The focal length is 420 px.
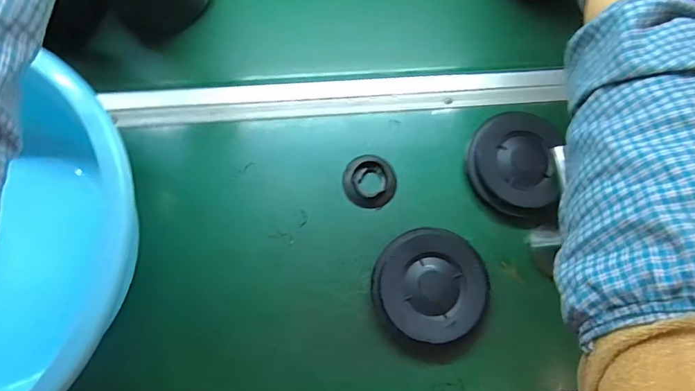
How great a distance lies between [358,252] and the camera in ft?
1.497

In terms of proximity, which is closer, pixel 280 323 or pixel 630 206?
pixel 630 206

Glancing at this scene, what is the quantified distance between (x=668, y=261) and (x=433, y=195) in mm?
290

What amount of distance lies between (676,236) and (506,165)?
0.907ft

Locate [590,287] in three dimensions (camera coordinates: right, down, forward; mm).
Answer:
(133, 50, 224)

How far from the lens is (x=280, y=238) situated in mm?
468

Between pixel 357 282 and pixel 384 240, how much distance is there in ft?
0.177

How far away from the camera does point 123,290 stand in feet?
1.428

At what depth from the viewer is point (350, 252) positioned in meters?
0.457

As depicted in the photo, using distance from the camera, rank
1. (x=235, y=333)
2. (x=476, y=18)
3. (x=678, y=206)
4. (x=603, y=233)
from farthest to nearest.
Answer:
(x=476, y=18) > (x=235, y=333) > (x=603, y=233) > (x=678, y=206)

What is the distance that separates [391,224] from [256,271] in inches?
6.14

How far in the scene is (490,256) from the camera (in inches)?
18.33

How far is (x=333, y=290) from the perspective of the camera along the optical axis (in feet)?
1.481

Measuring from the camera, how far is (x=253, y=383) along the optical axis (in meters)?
0.437

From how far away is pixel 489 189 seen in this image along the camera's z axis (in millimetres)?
465

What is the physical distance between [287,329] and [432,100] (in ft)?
1.026

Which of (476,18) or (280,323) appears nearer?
(280,323)

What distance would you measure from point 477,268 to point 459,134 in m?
0.158

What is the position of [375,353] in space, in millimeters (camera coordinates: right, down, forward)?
(29, 160, 430)

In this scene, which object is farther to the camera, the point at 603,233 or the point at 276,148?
the point at 276,148

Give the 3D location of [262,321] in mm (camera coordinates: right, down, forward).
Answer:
(-89, 132, 452)

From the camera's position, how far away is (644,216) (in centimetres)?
20.9

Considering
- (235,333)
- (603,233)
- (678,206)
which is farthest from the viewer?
(235,333)
